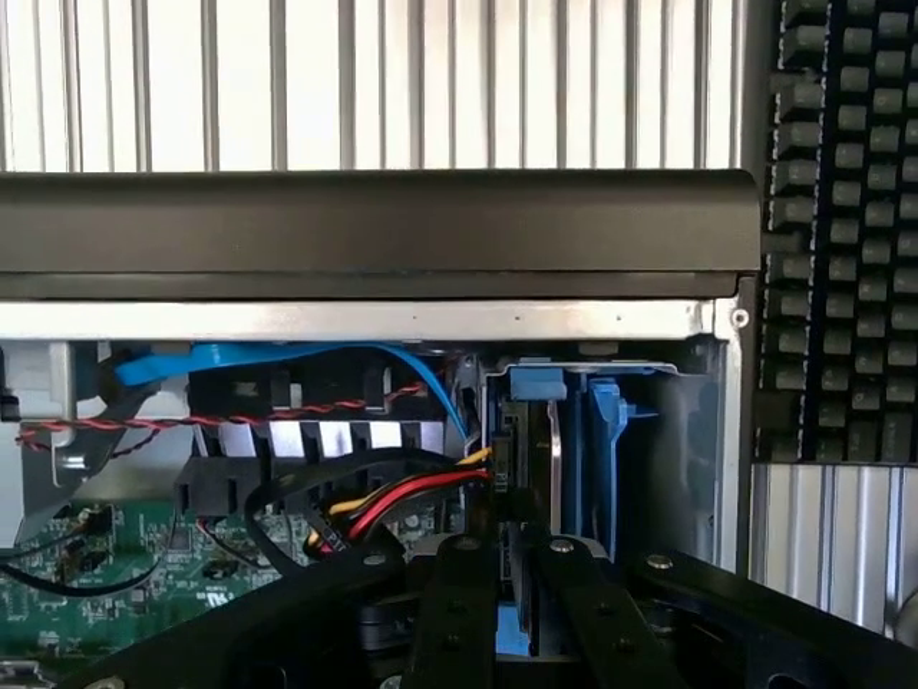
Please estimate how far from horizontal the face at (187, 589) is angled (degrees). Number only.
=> 2
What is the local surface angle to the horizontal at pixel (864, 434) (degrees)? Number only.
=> 9
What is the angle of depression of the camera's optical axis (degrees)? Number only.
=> 88
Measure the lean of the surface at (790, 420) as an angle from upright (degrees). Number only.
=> 72
